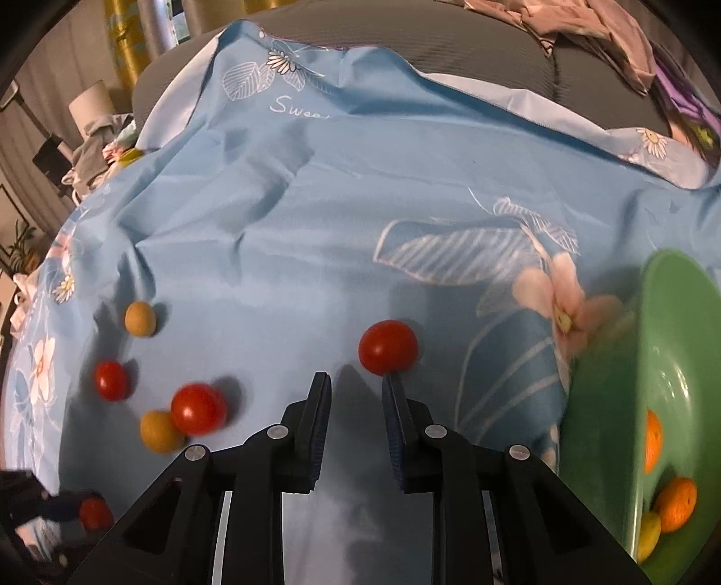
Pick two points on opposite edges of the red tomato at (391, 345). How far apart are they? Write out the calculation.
Real span ≈ 2.8 cm
Opposite edges: (358, 353), (416, 340)
Span in the image = √((416 − 358)² + (353 − 340)²) = 59 px
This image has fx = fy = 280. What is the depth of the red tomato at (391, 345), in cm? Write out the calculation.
Distance = focal length × real span ÷ span in the image = 280 × 2.8 ÷ 59 = 13.3 cm
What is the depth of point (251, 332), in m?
0.157
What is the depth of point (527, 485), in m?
0.051
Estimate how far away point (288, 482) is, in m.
0.066
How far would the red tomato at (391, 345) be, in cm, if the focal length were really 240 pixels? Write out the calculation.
Distance = focal length × real span ÷ span in the image = 240 × 2.8 ÷ 59 = 11.4 cm
